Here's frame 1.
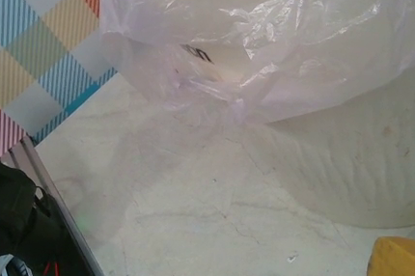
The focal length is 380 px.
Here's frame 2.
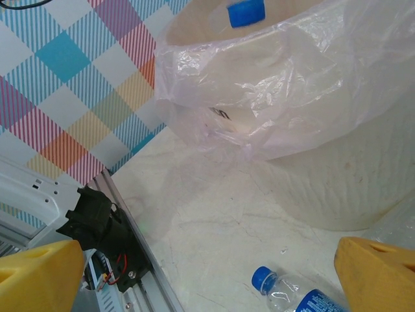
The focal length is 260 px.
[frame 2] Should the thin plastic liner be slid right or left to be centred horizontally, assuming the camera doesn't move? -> left
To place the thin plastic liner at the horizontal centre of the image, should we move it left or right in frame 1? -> left
